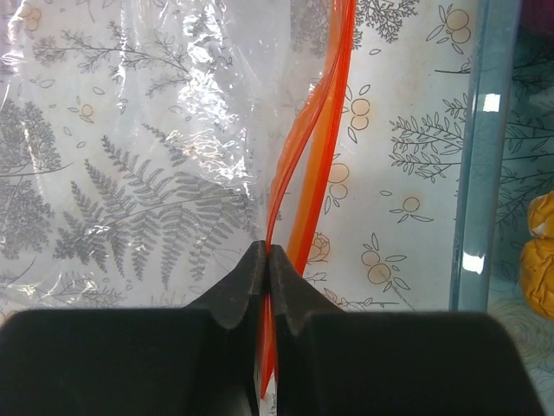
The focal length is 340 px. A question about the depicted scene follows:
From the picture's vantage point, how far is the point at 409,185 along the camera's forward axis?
180 mm

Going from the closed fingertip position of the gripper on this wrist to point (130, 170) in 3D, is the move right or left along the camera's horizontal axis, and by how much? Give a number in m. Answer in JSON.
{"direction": "left", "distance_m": 0.085}

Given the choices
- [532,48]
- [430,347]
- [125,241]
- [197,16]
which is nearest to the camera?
[430,347]

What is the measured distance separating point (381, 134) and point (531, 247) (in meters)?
0.09

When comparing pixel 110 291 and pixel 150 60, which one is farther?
pixel 110 291

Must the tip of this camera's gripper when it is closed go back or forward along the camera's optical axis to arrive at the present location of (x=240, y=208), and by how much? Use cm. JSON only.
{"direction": "forward", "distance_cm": 4.9}

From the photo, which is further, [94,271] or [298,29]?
[94,271]

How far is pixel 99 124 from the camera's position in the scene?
0.21m

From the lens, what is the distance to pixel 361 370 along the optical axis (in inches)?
1.15

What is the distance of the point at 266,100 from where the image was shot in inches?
7.38

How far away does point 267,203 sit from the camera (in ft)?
0.64

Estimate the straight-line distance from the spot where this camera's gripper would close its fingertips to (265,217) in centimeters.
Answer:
4.9

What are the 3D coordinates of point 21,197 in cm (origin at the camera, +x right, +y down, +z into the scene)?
(-16.7, -0.9, 22.5)

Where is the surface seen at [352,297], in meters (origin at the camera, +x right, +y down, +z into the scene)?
(0.047, 0.049, 0.194)

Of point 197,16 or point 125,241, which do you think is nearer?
point 197,16

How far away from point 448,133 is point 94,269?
0.745 feet

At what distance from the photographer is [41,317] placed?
0.03 metres

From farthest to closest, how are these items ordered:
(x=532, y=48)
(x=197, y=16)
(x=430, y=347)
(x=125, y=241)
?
1. (x=125, y=241)
2. (x=197, y=16)
3. (x=532, y=48)
4. (x=430, y=347)

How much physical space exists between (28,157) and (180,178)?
10.7 cm

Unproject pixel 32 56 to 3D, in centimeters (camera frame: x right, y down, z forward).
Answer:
(-14.8, -9.6, 20.9)

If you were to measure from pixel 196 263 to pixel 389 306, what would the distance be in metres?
0.12

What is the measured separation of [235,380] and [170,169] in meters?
0.17

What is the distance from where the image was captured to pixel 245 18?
184 mm

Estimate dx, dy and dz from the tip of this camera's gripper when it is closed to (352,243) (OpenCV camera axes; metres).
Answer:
(0.047, 0.000, 0.040)

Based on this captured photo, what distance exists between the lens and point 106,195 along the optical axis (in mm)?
213

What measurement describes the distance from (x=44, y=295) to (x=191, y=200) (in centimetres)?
13.0

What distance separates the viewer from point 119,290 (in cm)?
22.0
